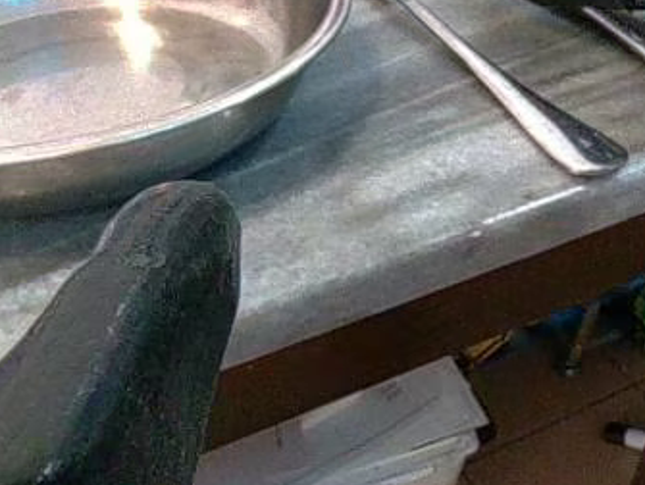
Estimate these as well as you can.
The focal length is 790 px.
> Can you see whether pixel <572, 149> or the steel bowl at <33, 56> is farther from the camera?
the steel bowl at <33, 56>
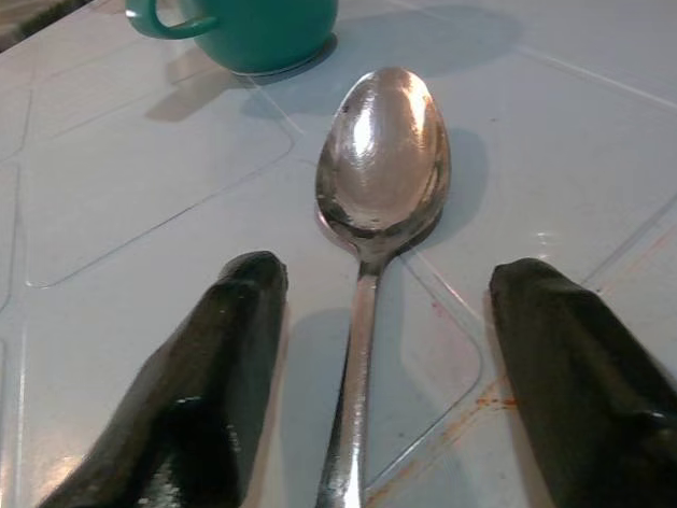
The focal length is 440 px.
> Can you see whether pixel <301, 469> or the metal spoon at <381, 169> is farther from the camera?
the metal spoon at <381, 169>
